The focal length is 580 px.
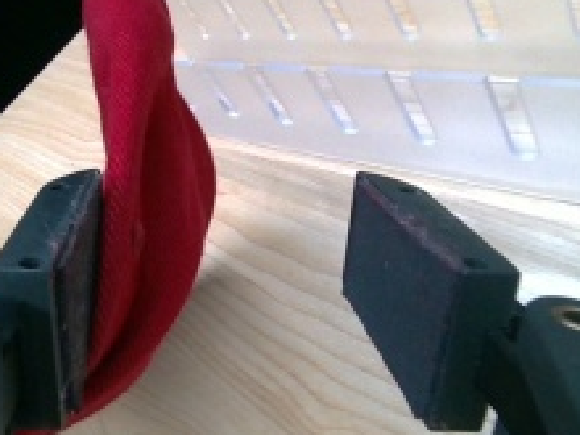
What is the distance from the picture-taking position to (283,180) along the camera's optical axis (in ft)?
1.037

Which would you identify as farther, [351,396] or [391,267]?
[351,396]

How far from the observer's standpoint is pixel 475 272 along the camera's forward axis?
3.18 inches

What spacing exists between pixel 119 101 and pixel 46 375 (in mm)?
58

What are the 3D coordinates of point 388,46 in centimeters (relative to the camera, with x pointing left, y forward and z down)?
(-4.9, 30.6, -8.8)

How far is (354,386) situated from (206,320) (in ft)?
0.266

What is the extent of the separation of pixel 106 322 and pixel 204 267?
196 millimetres

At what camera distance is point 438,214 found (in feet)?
0.316

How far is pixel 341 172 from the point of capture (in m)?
0.303

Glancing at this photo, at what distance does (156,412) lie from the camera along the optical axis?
26.1 cm

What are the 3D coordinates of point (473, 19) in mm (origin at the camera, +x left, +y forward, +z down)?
(-80, 272, -89)

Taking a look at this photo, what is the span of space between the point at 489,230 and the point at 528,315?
178 mm

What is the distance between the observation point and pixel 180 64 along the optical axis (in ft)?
1.003

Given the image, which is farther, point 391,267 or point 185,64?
point 185,64

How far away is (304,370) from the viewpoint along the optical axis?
24.6 centimetres

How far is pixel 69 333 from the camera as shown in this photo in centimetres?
7.8

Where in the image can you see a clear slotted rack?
[467, 77]

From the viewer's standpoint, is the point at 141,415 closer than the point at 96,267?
No
